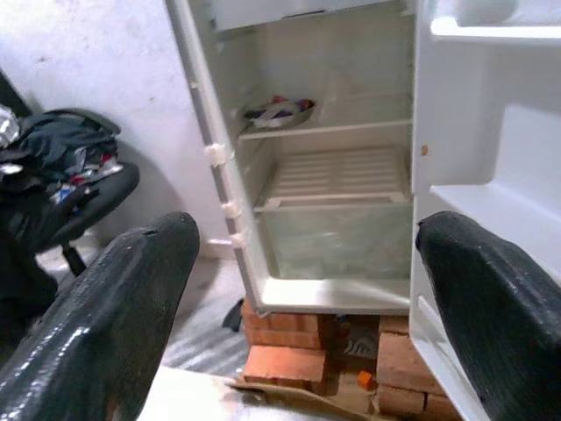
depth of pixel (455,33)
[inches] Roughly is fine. 15 inches
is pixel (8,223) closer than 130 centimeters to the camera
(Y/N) Y
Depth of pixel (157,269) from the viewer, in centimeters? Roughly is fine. 8 centimeters
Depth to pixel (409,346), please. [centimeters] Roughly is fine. 76 centimeters
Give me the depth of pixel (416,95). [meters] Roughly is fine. 0.44 meters
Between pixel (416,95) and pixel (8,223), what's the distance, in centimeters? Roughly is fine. 95 centimeters
